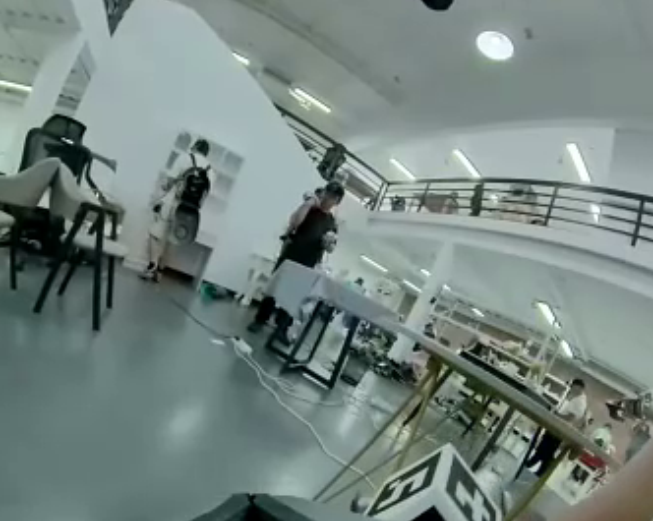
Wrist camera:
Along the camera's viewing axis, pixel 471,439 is 3.177 m out.
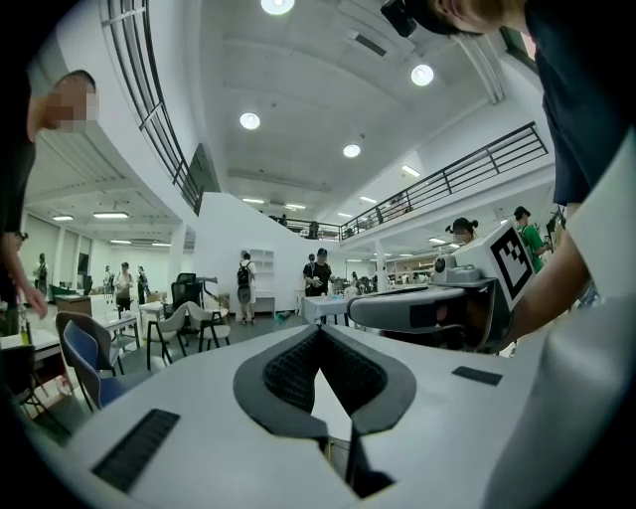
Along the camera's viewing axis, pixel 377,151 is 5.720 m out.
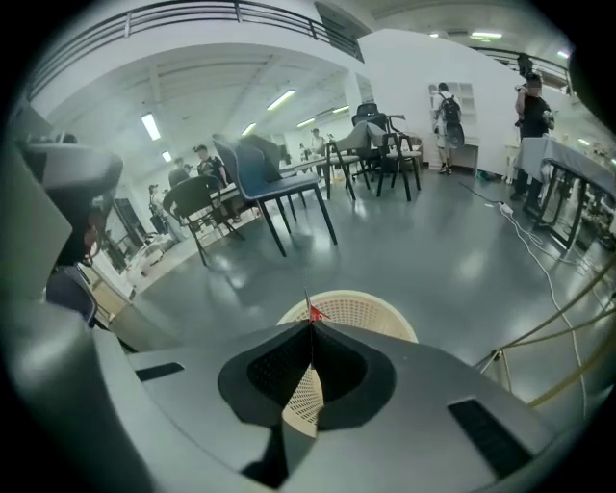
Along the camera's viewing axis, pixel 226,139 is 0.752 m out.
